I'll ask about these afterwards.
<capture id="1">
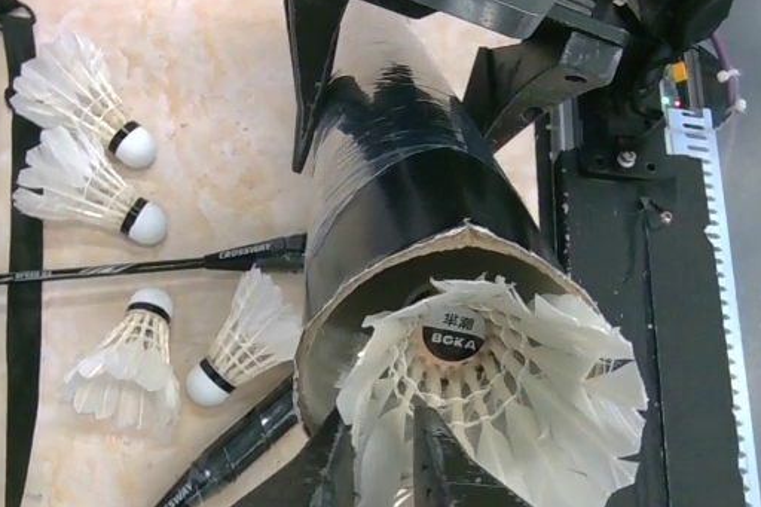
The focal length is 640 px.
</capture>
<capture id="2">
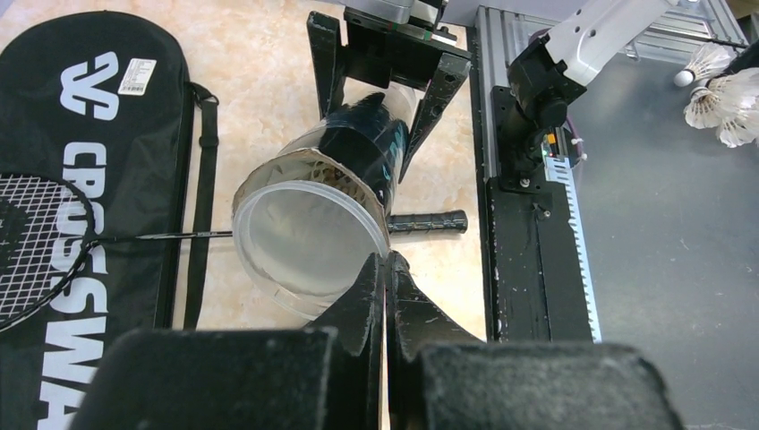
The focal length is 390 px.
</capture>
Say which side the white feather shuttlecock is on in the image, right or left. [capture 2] right
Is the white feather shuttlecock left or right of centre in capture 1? left
